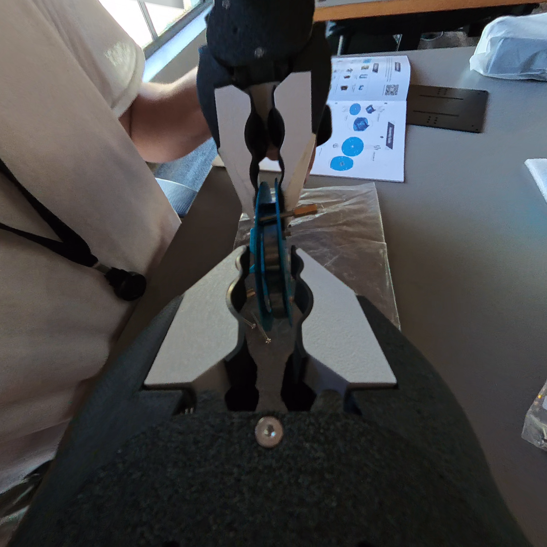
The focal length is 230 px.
the open printed booklet located at [367, 118] or the grey bench located at [458, 207] nearer to camera -> The grey bench.
How far from the camera would you say the spot at pixel [184, 171] is? In centimetres, please. -> 165.5 cm.
How far is the spot at pixel [54, 283] from where the picture was taken? In centimetres, please. -> 18.5 cm.
Taking depth into account, what's the distance between the open printed booklet located at [367, 118] and the spot at pixel [538, 232]? In centimetres, please. -> 28.7 cm.
Range to the spot at pixel [164, 59]? In centimetres, please. -> 197.4 cm.
depth from camera for the spot at pixel [538, 232]
In centimetres, please. -> 24.3 cm.
Give the depth of the spot at pixel [171, 36] relative to the camera. In centimetres, please. -> 223.7 cm.
